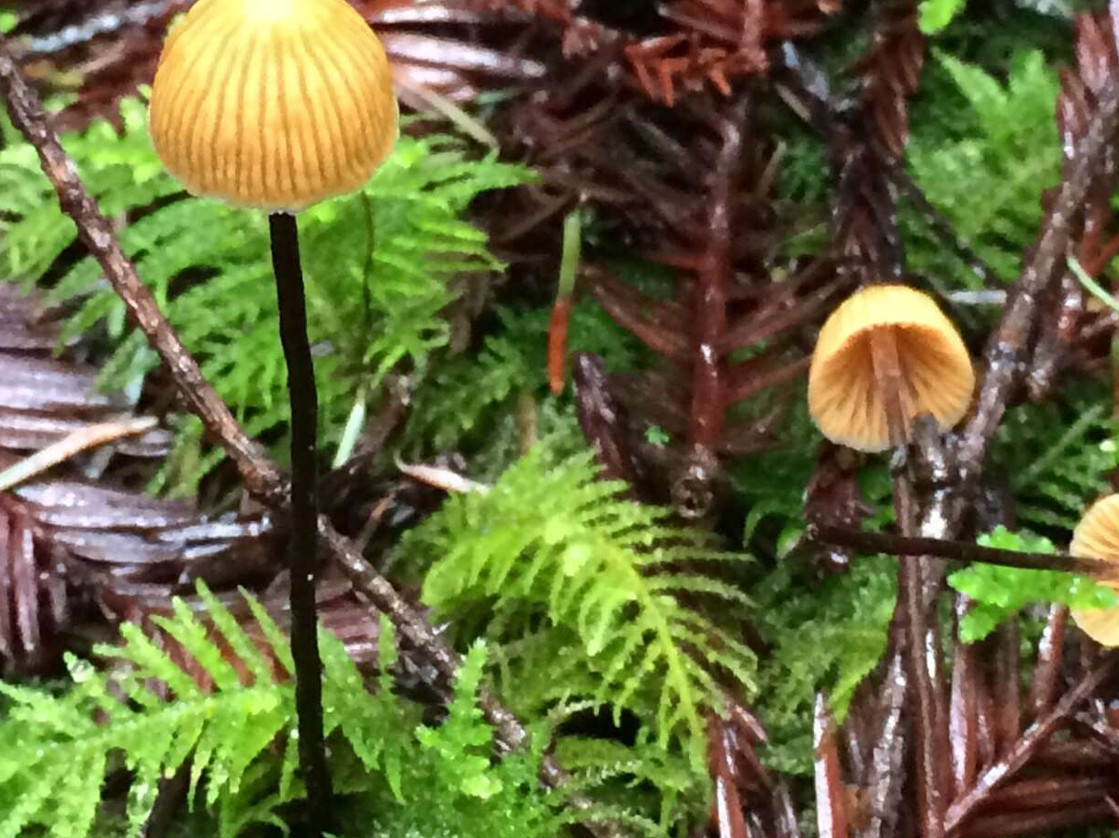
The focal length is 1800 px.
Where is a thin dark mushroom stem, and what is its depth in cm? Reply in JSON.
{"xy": [304, 519], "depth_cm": 9.8}
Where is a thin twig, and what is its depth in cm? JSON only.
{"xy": [121, 267], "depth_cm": 10.7}
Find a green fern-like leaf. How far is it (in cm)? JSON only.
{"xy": [242, 274], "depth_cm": 12.4}
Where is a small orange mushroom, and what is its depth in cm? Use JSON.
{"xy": [283, 156], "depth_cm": 8.5}
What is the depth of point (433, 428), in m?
0.125
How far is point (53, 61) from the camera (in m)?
0.133
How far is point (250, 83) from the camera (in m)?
0.084
